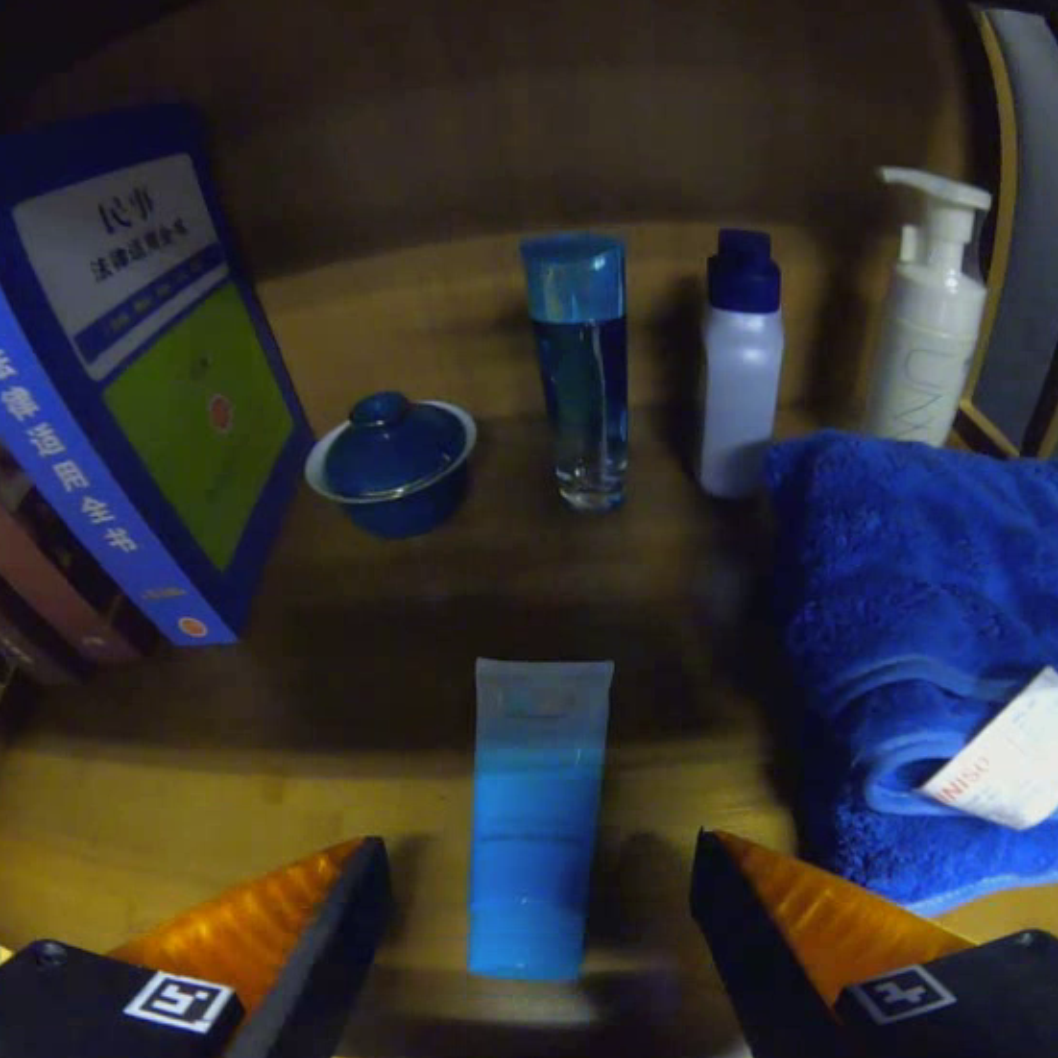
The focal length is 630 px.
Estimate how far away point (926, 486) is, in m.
0.153
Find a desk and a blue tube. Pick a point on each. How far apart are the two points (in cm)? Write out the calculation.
Desk: at (164, 809), depth ≈ 19.4 cm
Blue tube: at (534, 809), depth ≈ 17.7 cm
Difference across the image ≈ 14.1 cm
Depth difference = 19.4 - 17.7 = 1.7 cm
Straight-line distance = √(difference across the image² + depth difference²) = √(14.1² + 1.7²) = 14.2 cm
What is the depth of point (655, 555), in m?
0.254
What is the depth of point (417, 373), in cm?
30.7
